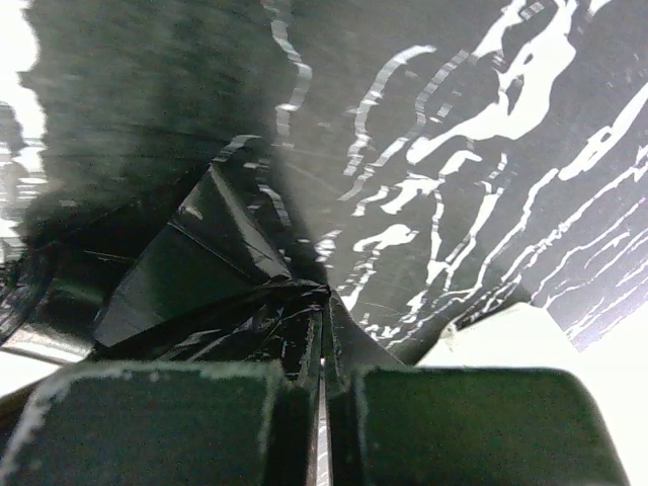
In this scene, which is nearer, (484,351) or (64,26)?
(64,26)

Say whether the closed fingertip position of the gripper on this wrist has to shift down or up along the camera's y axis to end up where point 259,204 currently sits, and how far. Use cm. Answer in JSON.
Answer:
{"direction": "up", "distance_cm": 3.2}

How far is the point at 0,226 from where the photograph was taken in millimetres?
94

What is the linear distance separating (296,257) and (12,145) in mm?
81

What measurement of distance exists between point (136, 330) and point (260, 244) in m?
0.040

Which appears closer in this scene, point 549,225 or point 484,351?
point 549,225

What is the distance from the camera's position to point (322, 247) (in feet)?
0.449

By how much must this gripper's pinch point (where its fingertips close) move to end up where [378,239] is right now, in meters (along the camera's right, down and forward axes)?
(0.020, -0.022, -0.005)

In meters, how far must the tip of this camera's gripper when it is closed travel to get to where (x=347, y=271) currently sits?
0.014

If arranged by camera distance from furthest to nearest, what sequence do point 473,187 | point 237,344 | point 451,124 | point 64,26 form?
point 473,187 > point 451,124 > point 237,344 > point 64,26

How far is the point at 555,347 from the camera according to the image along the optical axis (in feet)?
0.649

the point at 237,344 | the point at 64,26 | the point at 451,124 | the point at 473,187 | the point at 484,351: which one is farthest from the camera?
the point at 484,351

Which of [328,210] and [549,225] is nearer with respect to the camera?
[328,210]

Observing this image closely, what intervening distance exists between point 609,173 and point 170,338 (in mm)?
181

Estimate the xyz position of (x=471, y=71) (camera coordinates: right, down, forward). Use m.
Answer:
(0.040, -0.049, 0.110)

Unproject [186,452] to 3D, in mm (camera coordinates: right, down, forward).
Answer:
(-12, 17, 32)

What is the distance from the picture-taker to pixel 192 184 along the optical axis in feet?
0.337

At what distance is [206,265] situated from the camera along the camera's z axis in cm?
10.8

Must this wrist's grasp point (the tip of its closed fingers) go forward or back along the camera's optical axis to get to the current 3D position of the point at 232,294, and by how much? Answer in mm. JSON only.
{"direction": "back", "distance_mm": 38}

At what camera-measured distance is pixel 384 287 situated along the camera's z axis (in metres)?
0.165

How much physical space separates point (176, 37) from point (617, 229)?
220 mm

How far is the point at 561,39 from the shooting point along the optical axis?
0.113m

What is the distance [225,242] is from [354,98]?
0.052 metres

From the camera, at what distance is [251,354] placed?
0.086 metres

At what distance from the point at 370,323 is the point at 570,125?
0.110 m

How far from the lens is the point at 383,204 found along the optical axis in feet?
0.436

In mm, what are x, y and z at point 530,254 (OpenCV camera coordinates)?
(97, 4, 189)
